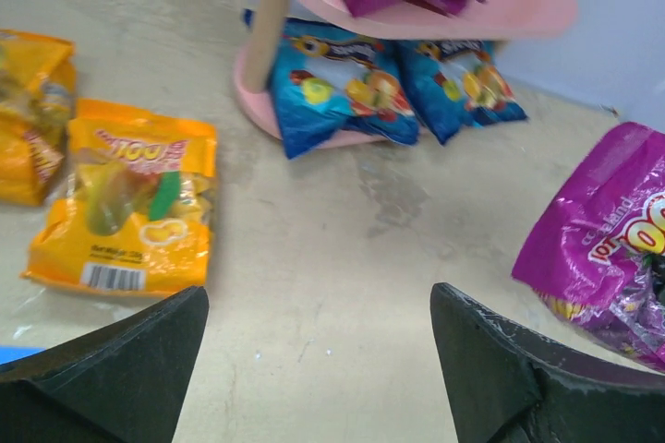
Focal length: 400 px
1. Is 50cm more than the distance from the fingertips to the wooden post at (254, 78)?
yes
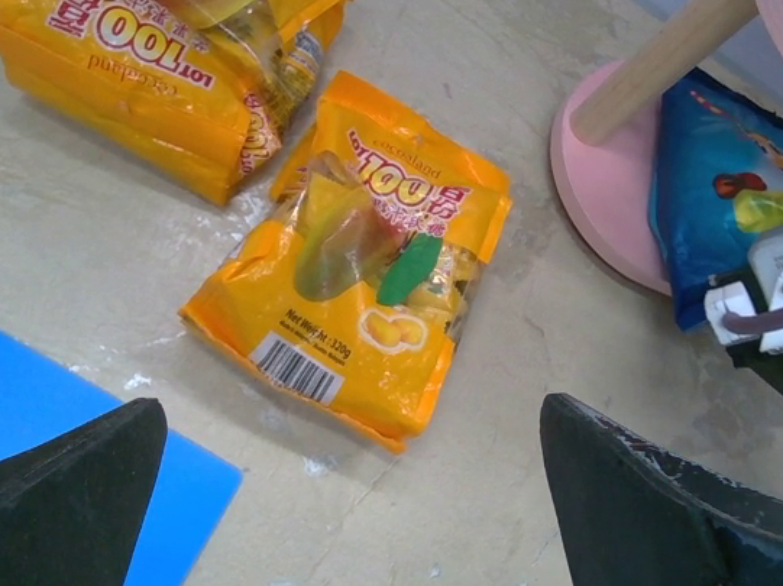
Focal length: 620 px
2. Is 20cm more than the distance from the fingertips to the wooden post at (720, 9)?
no
